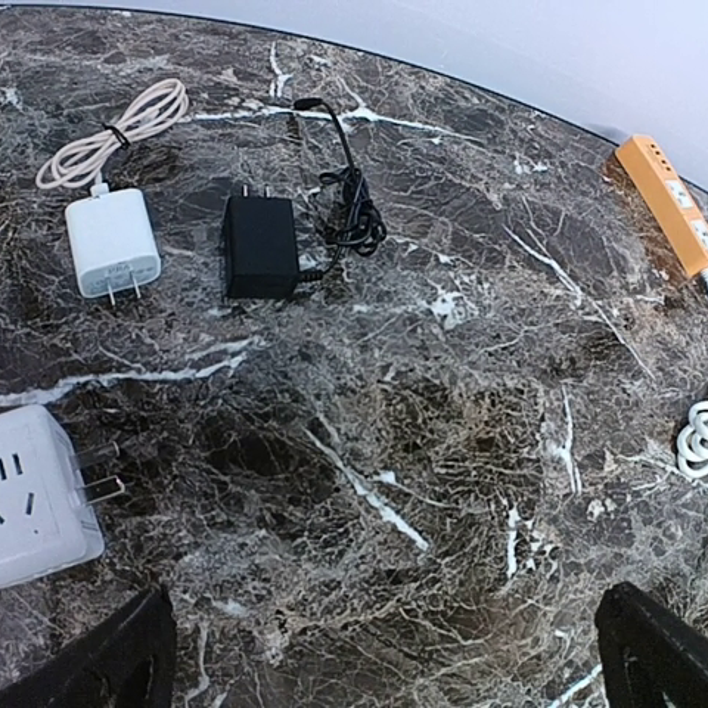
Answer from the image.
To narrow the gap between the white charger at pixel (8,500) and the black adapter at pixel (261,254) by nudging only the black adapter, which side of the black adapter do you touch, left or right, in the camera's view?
right

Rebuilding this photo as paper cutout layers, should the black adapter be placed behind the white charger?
yes

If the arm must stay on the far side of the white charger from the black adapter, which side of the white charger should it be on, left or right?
left

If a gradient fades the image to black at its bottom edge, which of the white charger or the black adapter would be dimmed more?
the white charger

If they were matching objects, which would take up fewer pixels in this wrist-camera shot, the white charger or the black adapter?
the black adapter

